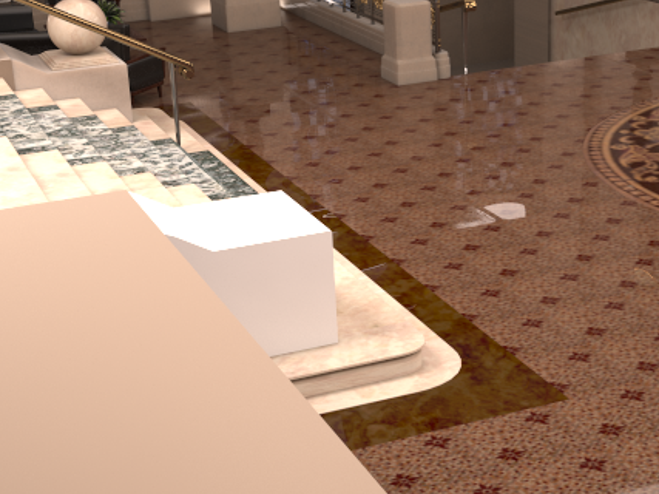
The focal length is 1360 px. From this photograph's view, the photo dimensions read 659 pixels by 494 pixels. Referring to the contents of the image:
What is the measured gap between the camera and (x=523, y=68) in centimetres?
1432

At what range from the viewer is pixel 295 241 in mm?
7299

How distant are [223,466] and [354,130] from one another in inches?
312

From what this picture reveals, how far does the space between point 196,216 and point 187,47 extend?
29.1 ft

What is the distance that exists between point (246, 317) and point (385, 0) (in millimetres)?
7290

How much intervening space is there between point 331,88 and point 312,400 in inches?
279

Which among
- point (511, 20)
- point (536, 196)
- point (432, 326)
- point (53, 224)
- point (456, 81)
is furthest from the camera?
point (511, 20)

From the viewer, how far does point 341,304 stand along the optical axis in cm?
809

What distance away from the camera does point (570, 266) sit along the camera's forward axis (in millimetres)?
8898

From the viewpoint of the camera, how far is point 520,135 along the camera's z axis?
11.9m

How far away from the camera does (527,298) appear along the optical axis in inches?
332

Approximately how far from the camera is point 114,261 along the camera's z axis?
6.63 meters

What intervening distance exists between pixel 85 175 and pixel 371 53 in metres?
6.97

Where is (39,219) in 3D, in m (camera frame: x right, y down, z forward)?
(-1.54, -0.14, 7.29)

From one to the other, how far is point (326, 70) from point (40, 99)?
438cm

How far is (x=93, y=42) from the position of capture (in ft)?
38.3

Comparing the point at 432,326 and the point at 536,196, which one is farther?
the point at 536,196

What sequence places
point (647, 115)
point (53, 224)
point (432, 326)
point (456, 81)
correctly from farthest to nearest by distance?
point (456, 81), point (647, 115), point (432, 326), point (53, 224)

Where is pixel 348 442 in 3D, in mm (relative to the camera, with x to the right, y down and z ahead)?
(94, 981, 6792)

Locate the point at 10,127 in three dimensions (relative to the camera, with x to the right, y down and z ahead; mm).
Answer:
(-2258, -843, 9729)

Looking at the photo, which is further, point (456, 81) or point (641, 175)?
point (456, 81)

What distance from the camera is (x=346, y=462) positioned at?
463cm

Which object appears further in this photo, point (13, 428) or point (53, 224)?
point (53, 224)
